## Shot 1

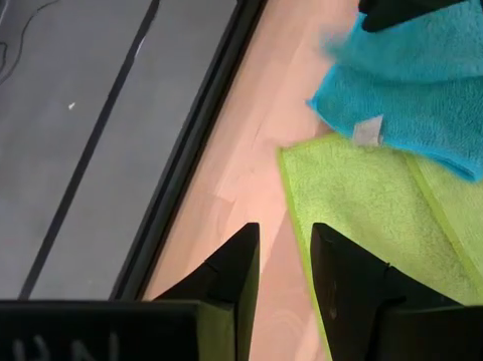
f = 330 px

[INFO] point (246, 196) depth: 11 inches
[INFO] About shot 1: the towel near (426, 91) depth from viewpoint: 9 inches
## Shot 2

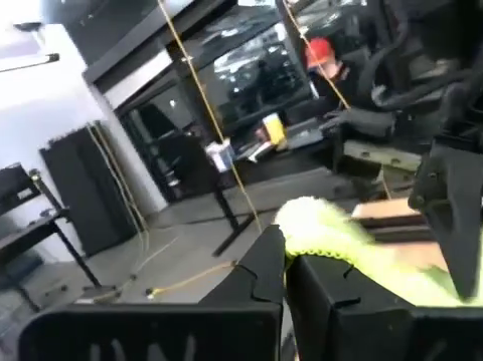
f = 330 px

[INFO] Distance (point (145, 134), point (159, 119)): 15 inches
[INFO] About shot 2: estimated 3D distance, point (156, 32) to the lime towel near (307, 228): 173 inches
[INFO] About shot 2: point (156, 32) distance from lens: 156 inches
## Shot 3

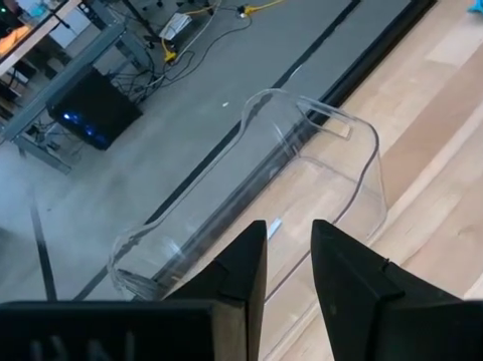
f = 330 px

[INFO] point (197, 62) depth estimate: 108 inches
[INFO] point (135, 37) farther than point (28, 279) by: 28 inches
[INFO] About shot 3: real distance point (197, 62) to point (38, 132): 60 inches
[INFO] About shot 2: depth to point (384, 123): 8 inches
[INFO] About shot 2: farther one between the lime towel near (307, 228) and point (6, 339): point (6, 339)
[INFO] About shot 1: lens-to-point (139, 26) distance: 69 inches
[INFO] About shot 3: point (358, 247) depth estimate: 3 inches
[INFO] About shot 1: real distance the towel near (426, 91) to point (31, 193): 78 inches
